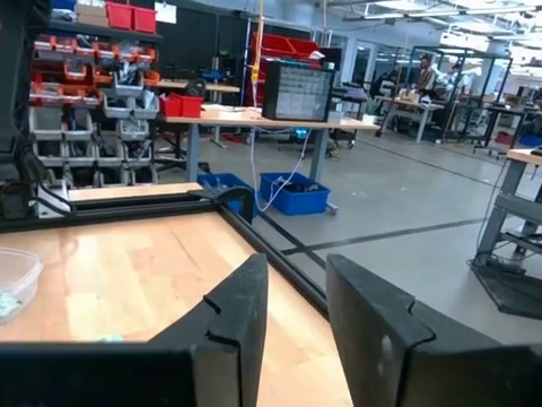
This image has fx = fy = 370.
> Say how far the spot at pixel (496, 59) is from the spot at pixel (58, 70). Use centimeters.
576.9
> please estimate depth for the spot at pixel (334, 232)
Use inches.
108.8
